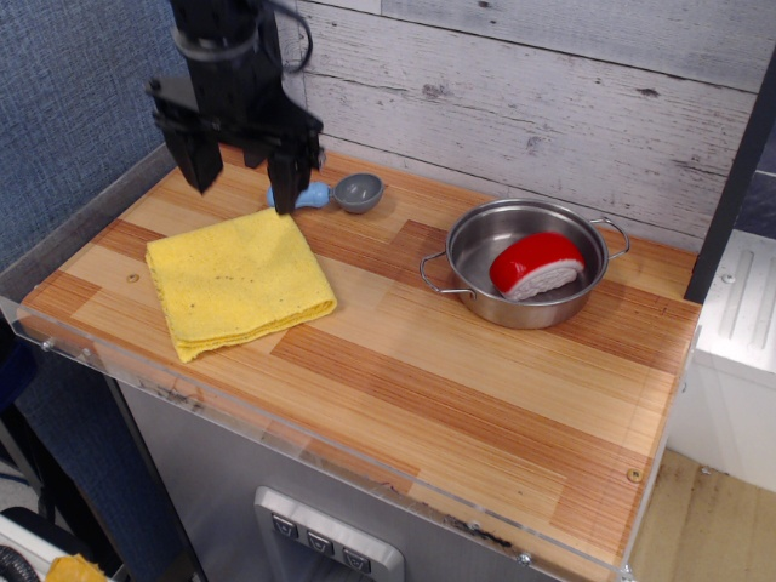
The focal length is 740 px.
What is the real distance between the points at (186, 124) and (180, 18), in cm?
7.9
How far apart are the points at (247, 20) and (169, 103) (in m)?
0.073
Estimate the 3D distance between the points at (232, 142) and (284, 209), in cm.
4.7
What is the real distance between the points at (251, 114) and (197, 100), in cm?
3.4
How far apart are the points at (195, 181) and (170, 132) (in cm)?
3.8
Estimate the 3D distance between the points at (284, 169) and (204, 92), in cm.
5.6
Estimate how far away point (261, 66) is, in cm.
37.9
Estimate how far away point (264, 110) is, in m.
0.390
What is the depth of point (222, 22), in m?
0.335
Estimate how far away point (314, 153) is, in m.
0.395
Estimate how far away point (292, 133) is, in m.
0.381
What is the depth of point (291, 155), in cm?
39.1
